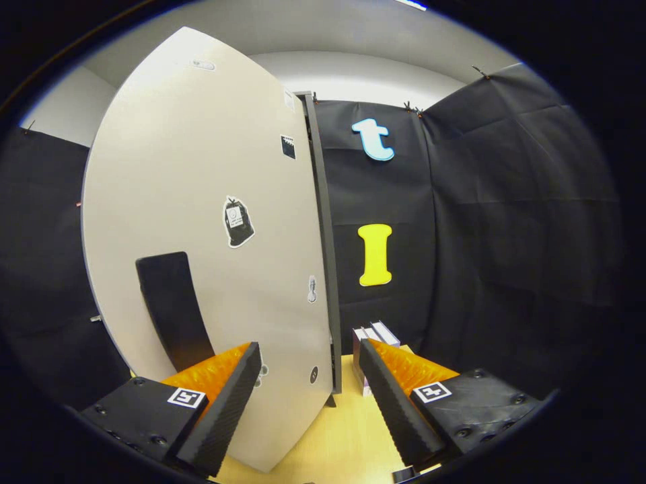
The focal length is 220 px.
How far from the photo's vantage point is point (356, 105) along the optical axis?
884mm

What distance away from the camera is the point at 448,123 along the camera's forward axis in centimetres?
76.7

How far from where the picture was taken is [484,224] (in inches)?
28.25

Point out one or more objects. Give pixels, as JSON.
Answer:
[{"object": "long black handle", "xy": [170, 306]}, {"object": "black-and-white sticker", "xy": [237, 222]}]

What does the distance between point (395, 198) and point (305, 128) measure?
0.636 metres

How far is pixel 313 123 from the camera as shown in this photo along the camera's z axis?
1.269 ft

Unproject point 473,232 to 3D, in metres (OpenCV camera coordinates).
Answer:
(0.631, -0.054, 0.769)

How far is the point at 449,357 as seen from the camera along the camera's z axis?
2.703ft

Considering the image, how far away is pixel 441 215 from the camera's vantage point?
911mm

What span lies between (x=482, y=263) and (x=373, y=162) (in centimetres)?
67.9

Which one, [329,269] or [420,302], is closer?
[329,269]

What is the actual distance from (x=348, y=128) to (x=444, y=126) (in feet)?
1.554

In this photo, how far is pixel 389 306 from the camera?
0.943m

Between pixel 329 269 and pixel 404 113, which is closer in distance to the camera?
pixel 329 269

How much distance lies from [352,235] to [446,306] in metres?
0.592

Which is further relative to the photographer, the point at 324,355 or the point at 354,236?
the point at 354,236

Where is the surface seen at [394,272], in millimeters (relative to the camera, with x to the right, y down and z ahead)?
(319, 152, 933)

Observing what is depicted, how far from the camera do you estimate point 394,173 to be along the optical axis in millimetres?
912
